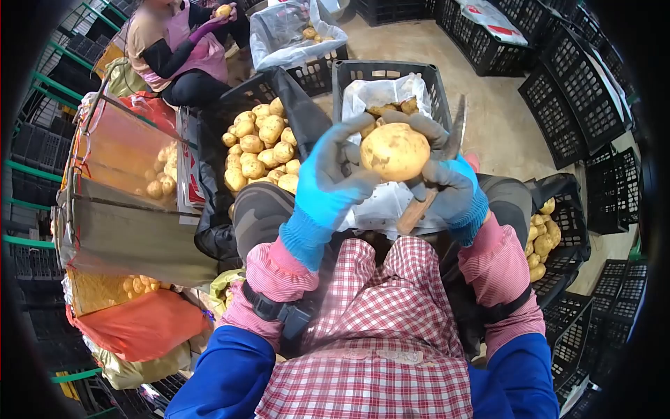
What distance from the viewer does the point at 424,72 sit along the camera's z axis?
1.728 feet

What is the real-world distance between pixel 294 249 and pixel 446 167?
19.6 centimetres

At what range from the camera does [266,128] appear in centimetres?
63.2

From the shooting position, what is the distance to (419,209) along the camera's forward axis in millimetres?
266

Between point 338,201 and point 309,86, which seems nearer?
point 338,201

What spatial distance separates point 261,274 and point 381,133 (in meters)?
0.235

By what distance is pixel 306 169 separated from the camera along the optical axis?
238mm

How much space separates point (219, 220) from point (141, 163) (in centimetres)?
56.5

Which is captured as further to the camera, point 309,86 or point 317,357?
point 309,86

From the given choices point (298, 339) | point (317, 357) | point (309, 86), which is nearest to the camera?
point (317, 357)

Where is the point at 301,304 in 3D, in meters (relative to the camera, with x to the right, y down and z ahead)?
(-0.038, 0.139, 0.279)

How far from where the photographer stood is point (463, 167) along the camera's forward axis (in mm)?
206

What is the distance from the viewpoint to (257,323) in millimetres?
271

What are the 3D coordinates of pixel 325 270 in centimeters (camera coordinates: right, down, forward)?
(-0.5, 11.9, 38.2)

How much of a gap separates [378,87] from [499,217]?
508 mm

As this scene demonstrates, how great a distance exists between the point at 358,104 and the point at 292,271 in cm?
51.9

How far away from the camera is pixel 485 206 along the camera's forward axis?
224 mm

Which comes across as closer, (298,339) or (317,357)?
(317,357)

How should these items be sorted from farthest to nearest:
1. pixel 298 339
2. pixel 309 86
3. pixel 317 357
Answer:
pixel 309 86, pixel 298 339, pixel 317 357

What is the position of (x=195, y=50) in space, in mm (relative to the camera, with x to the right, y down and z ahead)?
(-577, -678, 612)

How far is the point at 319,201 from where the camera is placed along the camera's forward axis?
231 millimetres

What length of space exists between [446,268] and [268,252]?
32.2 cm

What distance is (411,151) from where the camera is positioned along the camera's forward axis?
191 millimetres
